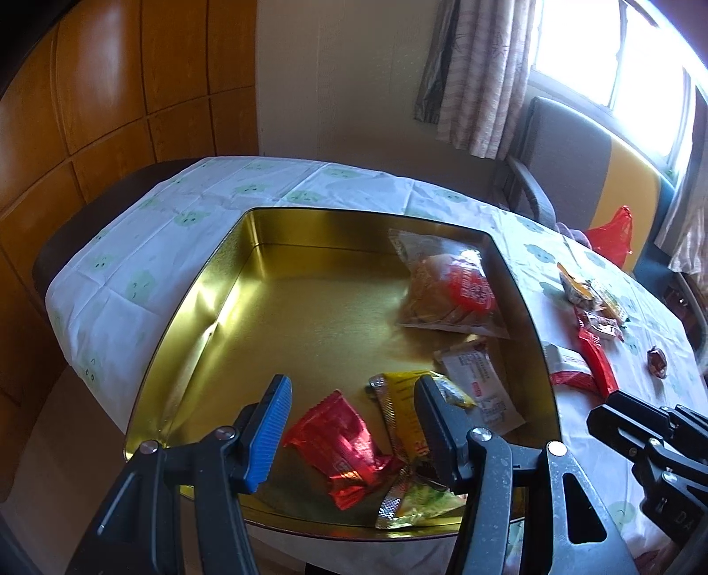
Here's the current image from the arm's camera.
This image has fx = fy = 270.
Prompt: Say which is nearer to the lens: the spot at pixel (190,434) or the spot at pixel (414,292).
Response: the spot at pixel (190,434)

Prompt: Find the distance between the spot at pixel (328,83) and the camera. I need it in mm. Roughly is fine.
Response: roughly 1064 mm

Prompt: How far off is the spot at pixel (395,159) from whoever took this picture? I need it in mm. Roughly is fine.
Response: roughly 1269 mm

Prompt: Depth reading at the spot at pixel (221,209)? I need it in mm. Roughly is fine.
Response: roughly 373 mm

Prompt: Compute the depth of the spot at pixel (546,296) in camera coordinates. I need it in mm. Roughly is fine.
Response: roughly 297 mm

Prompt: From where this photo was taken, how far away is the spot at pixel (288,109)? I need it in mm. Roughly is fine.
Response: roughly 1237 mm

